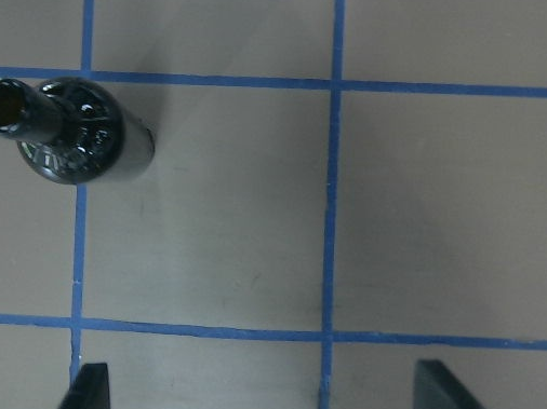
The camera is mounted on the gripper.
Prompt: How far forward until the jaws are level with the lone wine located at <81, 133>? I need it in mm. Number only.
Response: 159

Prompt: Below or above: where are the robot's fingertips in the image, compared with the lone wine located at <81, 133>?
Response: Below

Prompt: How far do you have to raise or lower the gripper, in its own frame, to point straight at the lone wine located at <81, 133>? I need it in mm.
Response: up: 79

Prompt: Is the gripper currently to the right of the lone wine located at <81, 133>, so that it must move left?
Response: Yes

